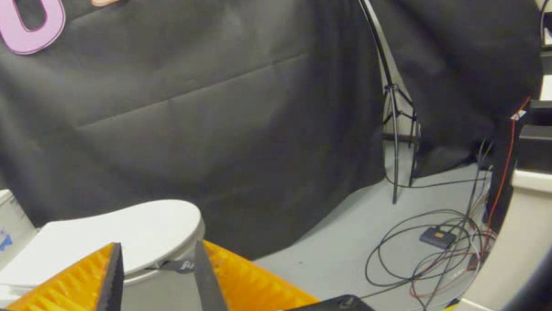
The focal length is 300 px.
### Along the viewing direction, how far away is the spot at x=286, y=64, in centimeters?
83.9

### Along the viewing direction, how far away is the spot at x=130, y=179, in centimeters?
80.5

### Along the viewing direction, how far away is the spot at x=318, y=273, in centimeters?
83.2

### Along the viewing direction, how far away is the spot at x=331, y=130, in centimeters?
95.6

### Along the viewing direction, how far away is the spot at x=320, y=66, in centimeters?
88.0

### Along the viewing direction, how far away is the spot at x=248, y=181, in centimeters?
90.4

